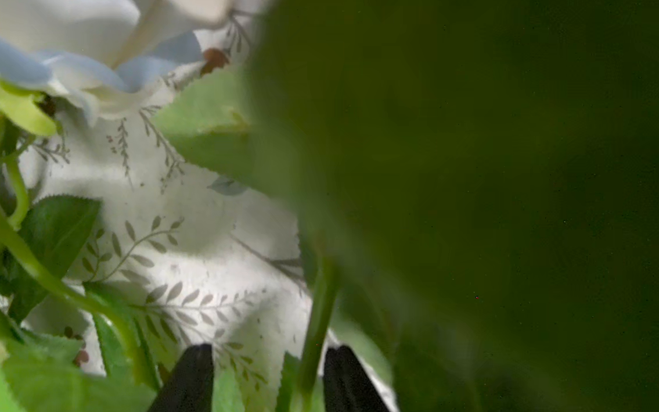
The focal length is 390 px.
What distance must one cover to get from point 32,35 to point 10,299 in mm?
114

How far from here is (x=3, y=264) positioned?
13.7cm

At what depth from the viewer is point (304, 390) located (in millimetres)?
118

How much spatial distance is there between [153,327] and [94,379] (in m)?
0.054

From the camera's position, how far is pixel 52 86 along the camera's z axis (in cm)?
6.9

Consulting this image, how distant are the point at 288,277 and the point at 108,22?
76mm

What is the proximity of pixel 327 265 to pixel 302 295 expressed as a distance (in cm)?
1.4

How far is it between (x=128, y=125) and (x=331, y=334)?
8.6cm

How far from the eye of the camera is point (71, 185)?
132 mm

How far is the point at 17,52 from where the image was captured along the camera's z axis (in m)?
0.062

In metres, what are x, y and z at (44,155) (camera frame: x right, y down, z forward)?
(-0.108, -0.017, 0.132)

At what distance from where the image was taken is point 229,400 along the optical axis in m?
0.126

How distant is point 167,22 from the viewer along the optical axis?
74 mm

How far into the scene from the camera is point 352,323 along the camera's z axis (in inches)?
4.31

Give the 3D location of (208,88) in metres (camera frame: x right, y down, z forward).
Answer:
(-0.032, -0.029, 0.097)

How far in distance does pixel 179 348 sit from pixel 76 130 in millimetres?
79

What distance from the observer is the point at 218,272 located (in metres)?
0.122

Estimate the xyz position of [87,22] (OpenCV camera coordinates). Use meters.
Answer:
(-0.047, -0.033, 0.066)
